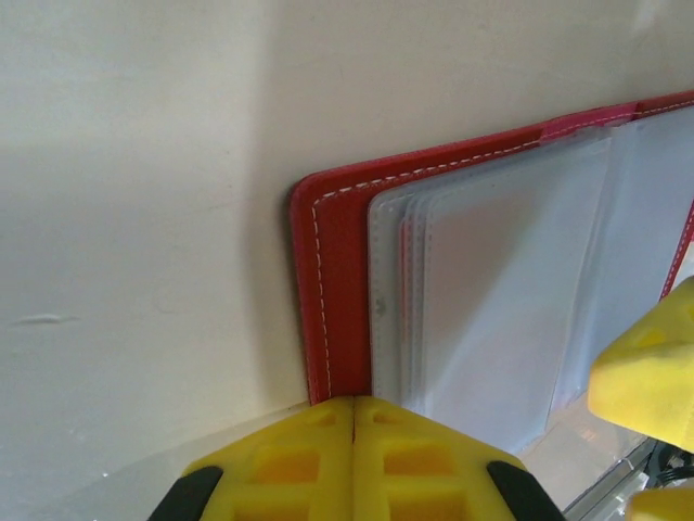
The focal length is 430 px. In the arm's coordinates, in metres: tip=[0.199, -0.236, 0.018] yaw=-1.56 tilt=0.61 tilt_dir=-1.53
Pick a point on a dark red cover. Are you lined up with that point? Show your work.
Dark red cover: pixel (331, 200)
Going straight down, the gripper lands at: (345, 409)
Offset right in the image ≈ -0.004 m
Offset up in the image ≈ 0.050 m
Image right, in the arm's axes = (cos(yaw), sin(yaw)) = (cos(-1.56), sin(-1.56)) = (0.011, -1.000)
Image up, in the arm's axes = (-sin(yaw), cos(yaw)) = (1.000, 0.011)
Move = offset right × image right + offset up × image up = -0.004 × (0.011, -1.000) + 0.050 × (1.000, 0.011) = (0.050, 0.005) m
Target = tip + move = (0.199, -0.236) + (0.050, 0.005) = (0.249, -0.231) m
Distance to move = √(0.050² + 0.005²) = 0.050 m
Lined up (within 0.02 m)? 0.050 ≥ 0.02, so no
